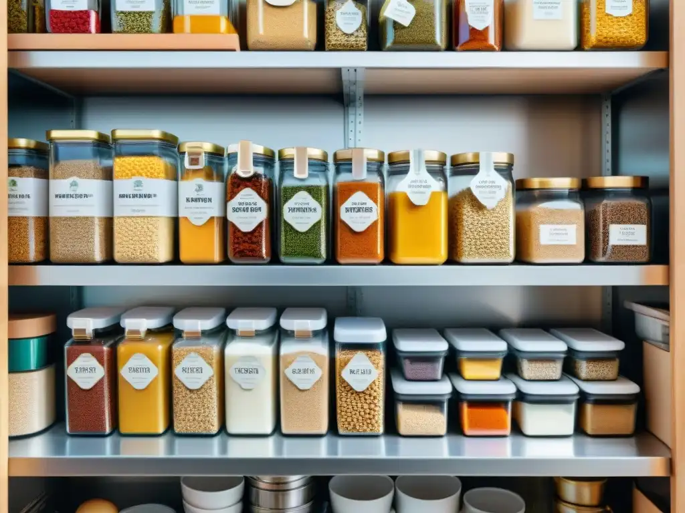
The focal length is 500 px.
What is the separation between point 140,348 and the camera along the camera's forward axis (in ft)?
3.41

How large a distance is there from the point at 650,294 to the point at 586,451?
401 mm

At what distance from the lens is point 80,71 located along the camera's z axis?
3.56ft

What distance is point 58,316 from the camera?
1.35m

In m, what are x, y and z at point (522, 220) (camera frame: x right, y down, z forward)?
(0.40, -0.08, 1.10)

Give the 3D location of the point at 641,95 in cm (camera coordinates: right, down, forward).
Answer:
(70, -38, 116)

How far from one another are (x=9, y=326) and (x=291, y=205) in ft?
2.14

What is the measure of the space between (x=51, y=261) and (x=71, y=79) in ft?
1.47

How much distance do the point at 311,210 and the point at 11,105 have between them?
0.72 metres

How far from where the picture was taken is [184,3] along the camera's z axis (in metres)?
1.02

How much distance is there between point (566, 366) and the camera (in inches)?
46.3

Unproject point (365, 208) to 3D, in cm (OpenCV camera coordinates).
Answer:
(5, -10, 102)

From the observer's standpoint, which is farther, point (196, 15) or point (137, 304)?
point (137, 304)

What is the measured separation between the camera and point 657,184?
1085mm

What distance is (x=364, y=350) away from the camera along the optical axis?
1042 millimetres

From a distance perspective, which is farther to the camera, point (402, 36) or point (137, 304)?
point (137, 304)

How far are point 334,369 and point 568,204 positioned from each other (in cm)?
61

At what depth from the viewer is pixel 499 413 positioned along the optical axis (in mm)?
1073

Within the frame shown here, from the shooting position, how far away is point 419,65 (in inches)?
39.7

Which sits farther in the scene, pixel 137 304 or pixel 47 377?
pixel 137 304

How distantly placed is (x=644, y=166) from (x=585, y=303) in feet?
1.30
